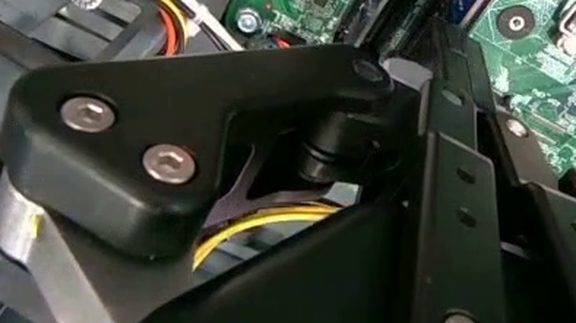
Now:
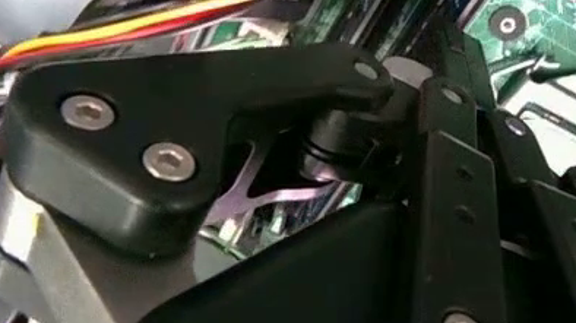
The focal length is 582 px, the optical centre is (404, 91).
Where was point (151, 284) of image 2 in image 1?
on the gripper
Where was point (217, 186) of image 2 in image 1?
on the gripper
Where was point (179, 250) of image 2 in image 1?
on the gripper
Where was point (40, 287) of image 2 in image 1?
on the gripper
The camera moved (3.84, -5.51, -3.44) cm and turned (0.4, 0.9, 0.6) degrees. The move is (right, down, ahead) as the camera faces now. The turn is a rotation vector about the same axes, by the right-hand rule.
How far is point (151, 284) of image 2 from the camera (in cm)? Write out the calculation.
Match in image 1: it moves with the camera, so can't triangulate
Depth ≈ 7.0 cm
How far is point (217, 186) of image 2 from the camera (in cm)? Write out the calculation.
Match in image 1: it moves with the camera, so can't triangulate
Depth ≈ 7.5 cm
